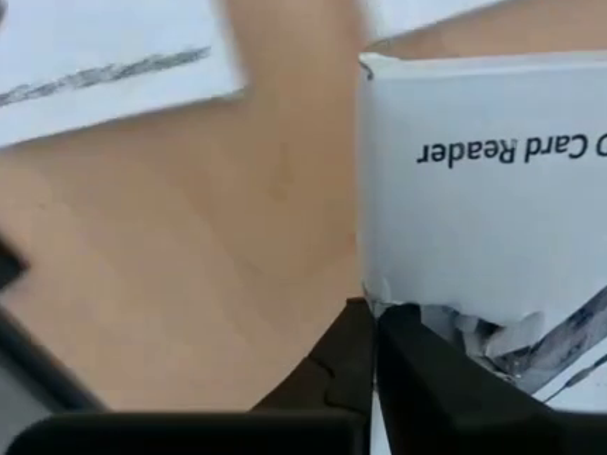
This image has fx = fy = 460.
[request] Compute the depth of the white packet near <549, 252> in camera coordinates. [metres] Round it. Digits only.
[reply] 0.09
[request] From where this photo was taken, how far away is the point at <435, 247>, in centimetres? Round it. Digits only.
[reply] 9
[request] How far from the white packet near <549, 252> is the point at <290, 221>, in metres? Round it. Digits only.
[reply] 0.10
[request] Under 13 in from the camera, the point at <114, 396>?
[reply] Yes.
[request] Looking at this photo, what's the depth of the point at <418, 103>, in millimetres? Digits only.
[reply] 75
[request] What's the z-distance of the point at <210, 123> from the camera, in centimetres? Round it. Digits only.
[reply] 16
